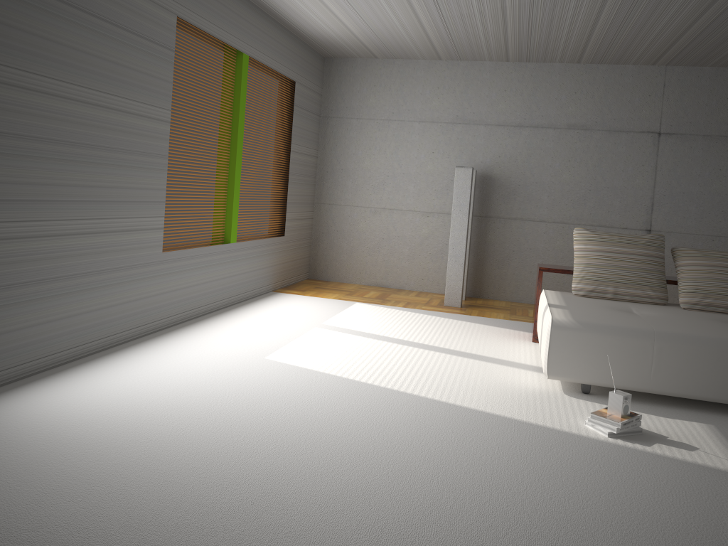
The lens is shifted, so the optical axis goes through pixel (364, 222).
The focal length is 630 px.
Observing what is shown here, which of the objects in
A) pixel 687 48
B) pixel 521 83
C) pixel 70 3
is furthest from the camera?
pixel 521 83

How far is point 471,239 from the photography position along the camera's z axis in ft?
27.6

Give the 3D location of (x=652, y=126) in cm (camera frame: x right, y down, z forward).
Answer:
(361, -120, 785)

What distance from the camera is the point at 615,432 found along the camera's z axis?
3.57 metres

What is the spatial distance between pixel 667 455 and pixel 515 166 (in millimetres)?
5275

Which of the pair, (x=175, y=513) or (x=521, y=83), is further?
(x=521, y=83)

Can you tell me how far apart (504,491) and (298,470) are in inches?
36.7

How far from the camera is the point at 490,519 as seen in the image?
256 cm

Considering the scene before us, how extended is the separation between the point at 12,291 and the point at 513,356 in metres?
3.78

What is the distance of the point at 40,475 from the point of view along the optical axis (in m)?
2.63

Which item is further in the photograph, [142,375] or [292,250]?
[292,250]

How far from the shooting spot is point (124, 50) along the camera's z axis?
14.7 feet

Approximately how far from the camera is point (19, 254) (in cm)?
370

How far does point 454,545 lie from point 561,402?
208cm

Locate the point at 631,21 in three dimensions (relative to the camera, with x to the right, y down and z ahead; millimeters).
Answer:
(2604, -1955, 6113)

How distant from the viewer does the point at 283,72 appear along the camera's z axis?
7.40 meters

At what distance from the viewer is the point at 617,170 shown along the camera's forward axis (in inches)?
313

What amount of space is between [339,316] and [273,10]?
10.8 ft

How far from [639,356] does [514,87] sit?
4825 millimetres

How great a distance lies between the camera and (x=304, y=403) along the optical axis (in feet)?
12.4

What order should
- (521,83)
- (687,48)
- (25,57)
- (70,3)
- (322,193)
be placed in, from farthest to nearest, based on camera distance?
1. (322,193)
2. (521,83)
3. (687,48)
4. (70,3)
5. (25,57)

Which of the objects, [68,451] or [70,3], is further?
[70,3]

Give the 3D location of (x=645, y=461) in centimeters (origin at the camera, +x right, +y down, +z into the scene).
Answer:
(147, 125, 329)
